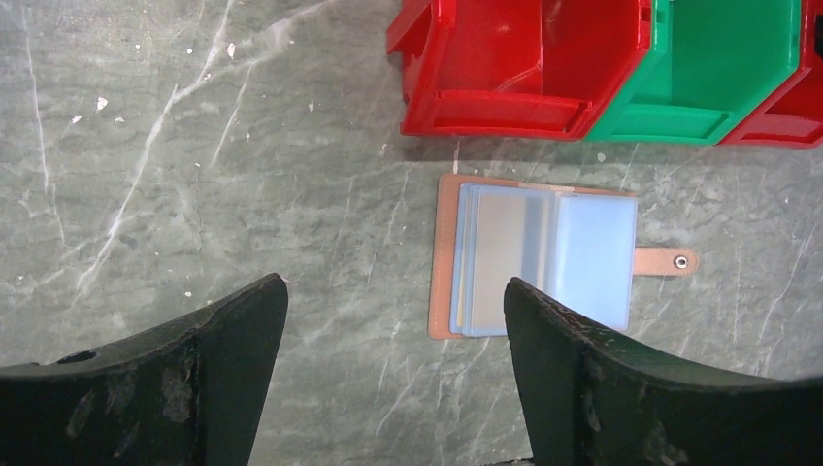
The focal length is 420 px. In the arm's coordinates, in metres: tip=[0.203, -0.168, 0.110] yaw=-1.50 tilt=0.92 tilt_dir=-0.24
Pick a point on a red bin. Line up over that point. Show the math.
Red bin: at (518, 67)
Where the gripper would land: (334, 260)
Error right in the picture ≈ 0.118 m
Error up in the picture ≈ 0.126 m
Picture right, in the arm's axes = (cos(yaw), sin(yaw)) = (cos(-1.50), sin(-1.50)) = (0.071, -0.997)
Picture up, in the arm's axes = (-sin(yaw), cos(yaw)) = (0.997, 0.071)
Move = error right × picture right + error up × picture up = 0.118 × (0.071, -0.997) + 0.126 × (0.997, 0.071) = (0.134, -0.109) m
Target = tip + move = (0.203, -0.168) + (0.134, -0.109) = (0.337, -0.277) m
Length of the move = √(0.134² + (-0.109)²) = 0.173 m
Lined up to begin with (within 0.02 m)? 0.173 ≥ 0.02, so no
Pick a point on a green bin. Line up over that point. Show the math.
Green bin: at (718, 62)
Where the gripper would land: (334, 260)
Error right in the picture ≈ 0.252 m
Error up in the picture ≈ 0.135 m
Picture right, in the arm's axes = (cos(yaw), sin(yaw)) = (cos(-1.50), sin(-1.50)) = (0.071, -0.997)
Picture up, in the arm's axes = (-sin(yaw), cos(yaw)) = (0.997, 0.071)
Move = error right × picture right + error up × picture up = 0.252 × (0.071, -0.997) + 0.135 × (0.997, 0.071) = (0.152, -0.242) m
Target = tip + move = (0.203, -0.168) + (0.152, -0.242) = (0.355, -0.410) m
Length of the move = √(0.152² + (-0.242)²) = 0.286 m
Lined up to begin with (within 0.02 m)? 0.286 ≥ 0.02, so no
